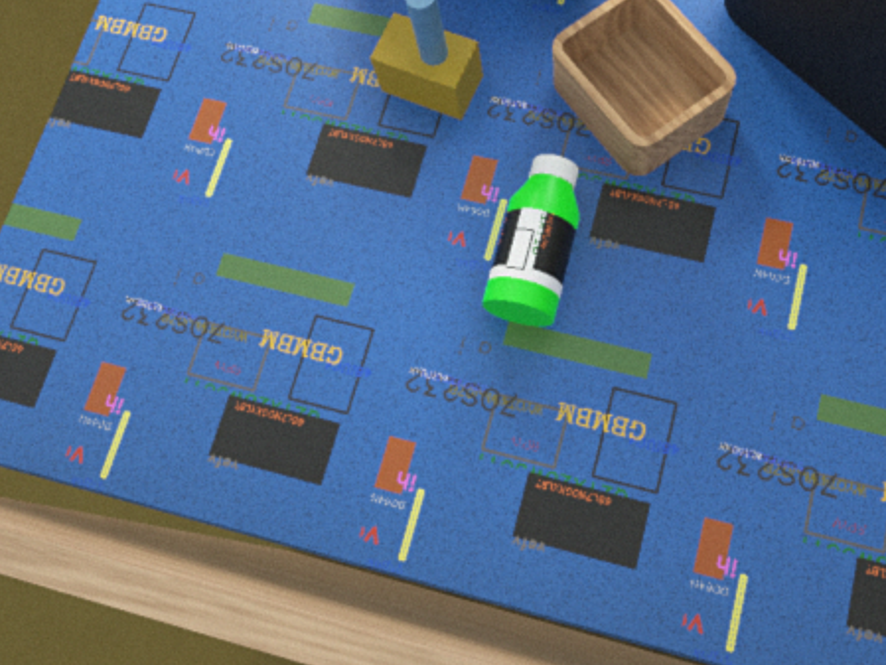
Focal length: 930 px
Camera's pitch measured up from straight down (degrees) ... 18 degrees
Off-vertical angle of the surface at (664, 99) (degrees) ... 90 degrees
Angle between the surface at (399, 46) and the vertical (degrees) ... 90 degrees
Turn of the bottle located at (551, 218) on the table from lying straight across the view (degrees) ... 75 degrees
